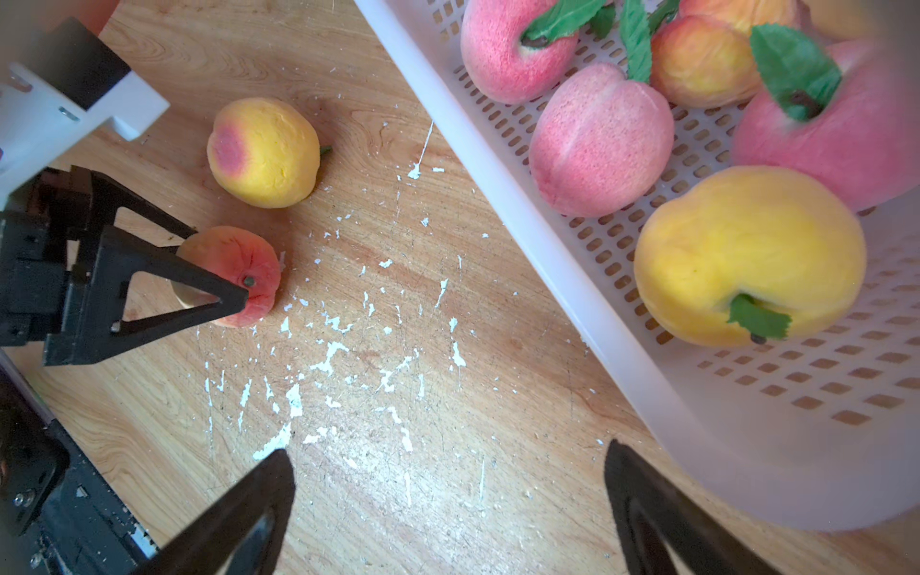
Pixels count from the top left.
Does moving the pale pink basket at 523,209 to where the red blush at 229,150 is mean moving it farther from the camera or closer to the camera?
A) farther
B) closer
A)
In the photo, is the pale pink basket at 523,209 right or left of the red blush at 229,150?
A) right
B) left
A)
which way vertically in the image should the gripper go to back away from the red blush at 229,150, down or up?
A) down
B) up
A)
